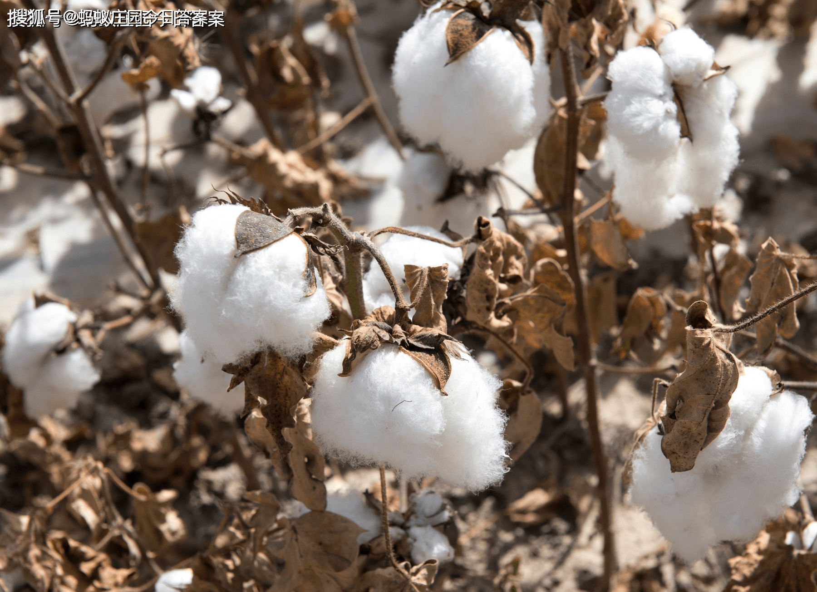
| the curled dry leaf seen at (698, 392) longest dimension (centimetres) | 6.0 |
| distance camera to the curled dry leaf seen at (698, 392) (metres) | 0.389 |
